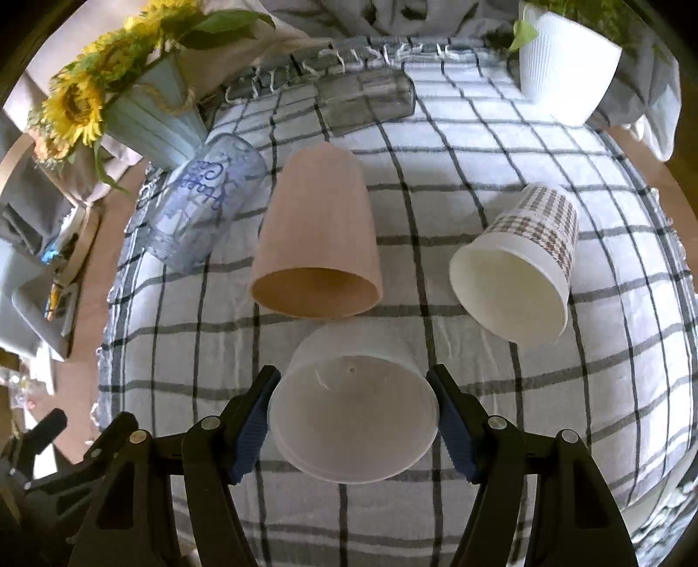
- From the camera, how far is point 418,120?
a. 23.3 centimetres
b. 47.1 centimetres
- a.
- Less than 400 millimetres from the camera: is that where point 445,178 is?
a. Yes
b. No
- a.
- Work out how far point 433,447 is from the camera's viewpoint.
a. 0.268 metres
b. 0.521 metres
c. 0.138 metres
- c.
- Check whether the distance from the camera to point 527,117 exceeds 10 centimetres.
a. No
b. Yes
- b.
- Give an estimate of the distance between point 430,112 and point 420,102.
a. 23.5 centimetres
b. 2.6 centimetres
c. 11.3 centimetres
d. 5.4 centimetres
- b.
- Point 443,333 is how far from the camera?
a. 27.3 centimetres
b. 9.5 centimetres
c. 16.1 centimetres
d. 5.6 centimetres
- c.
